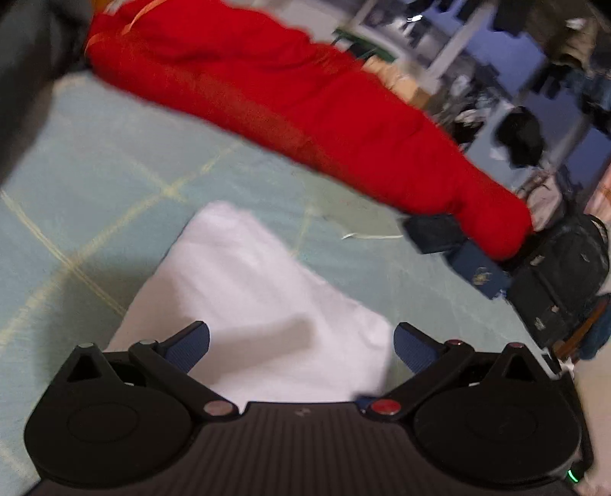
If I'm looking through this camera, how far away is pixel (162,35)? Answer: I'd say 357 mm.
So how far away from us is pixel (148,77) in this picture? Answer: 360 mm, roughly.
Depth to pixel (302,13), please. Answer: Pixel (302,13) sits about 1623 mm away.
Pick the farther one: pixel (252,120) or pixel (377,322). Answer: Pixel (252,120) lies farther out.
